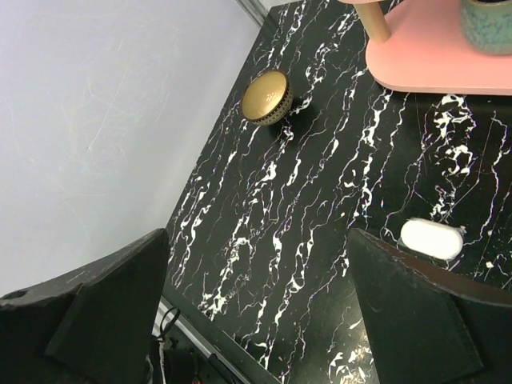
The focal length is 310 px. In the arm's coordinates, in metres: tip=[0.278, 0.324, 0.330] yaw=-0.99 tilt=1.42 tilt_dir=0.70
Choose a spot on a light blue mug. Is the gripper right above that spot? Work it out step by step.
Light blue mug: at (486, 20)
Spot straight below the gripper: (425, 312)
Gap right in the picture ≈ 0.155 m
Gap up in the picture ≈ 0.274 m
Picture right, in the arm's axes = (cos(yaw), sin(yaw)) = (cos(-0.99), sin(-0.99)) = (0.549, -0.836)
Picture up, in the arm's axes = (-sin(yaw), cos(yaw)) = (0.836, 0.549)
Move = gap right · picture right + gap up · picture up = 0.155 · (0.549, -0.836) + 0.274 · (0.836, 0.549) = (0.314, 0.021) m
New position = tip + move = (0.278, 0.324) + (0.314, 0.021) = (0.592, 0.345) m
Distance to move = √(0.314² + 0.021²) = 0.315 m
Lined up (within 0.02 m)? 0.315 ≥ 0.02, so no
